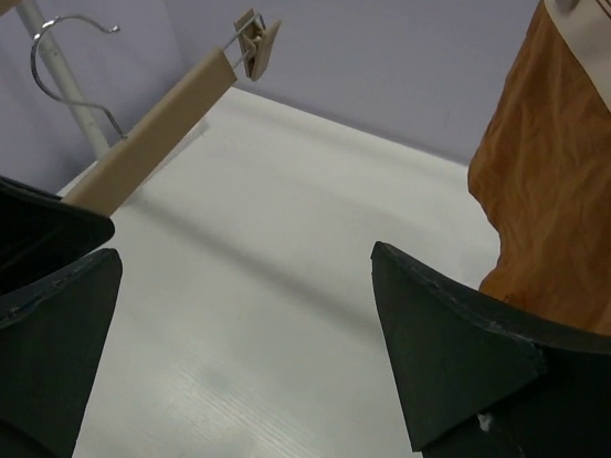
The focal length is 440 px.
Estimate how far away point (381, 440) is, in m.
0.409
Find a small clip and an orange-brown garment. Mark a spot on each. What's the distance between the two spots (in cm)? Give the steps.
Small clip: at (255, 37), depth ≈ 33.3 cm
Orange-brown garment: at (540, 164), depth ≈ 29.2 cm
Difference in the image plane ≈ 21.7 cm
Depth difference = 33.3 - 29.2 = 4.1 cm
Distance = √(difference in the image plane² + depth difference²) = √(21.7² + 4.1²) = 22.1 cm
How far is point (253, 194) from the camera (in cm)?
64.0
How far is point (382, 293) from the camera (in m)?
0.137
